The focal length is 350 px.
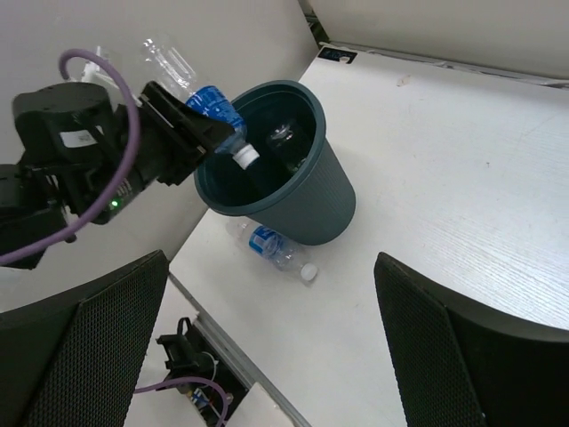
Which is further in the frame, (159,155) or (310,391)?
(310,391)

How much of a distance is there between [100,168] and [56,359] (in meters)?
0.257

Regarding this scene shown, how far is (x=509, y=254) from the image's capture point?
52.1 centimetres

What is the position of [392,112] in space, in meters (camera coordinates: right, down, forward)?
(0.223, -0.220, 0.718)

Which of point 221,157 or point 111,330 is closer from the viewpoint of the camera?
point 111,330

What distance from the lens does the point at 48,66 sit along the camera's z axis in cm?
55.3

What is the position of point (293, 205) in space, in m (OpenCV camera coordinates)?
(0.013, -0.019, 0.513)

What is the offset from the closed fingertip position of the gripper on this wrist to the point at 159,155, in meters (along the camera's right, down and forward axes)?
(-0.126, -0.084, 0.218)

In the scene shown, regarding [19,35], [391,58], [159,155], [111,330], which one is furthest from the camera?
[391,58]

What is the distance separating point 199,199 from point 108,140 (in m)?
0.625

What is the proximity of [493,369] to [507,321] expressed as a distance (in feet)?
0.062

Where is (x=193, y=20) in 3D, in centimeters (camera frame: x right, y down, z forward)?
(-18.0, -39.0, 68.0)

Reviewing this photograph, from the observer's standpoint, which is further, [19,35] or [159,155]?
[19,35]

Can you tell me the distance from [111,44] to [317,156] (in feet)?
1.419

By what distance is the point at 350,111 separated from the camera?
0.772 metres

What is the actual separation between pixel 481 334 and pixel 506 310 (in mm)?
524

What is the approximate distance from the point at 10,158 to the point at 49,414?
654mm

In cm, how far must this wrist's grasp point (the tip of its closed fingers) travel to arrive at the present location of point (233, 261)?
64.0

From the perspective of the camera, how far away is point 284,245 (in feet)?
2.309

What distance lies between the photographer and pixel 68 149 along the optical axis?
0.277 metres

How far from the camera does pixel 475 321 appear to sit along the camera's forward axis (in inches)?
3.05

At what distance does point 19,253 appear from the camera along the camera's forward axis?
281 mm

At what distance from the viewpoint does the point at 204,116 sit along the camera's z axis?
40.8 cm

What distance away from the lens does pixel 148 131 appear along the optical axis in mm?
360

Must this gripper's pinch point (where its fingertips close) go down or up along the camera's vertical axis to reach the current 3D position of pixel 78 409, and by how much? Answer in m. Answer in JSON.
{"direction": "down", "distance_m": 0.032}

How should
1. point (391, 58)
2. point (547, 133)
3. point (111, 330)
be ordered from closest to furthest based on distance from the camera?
1. point (111, 330)
2. point (547, 133)
3. point (391, 58)

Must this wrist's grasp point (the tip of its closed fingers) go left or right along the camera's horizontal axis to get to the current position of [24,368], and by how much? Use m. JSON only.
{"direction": "left", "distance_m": 0.046}
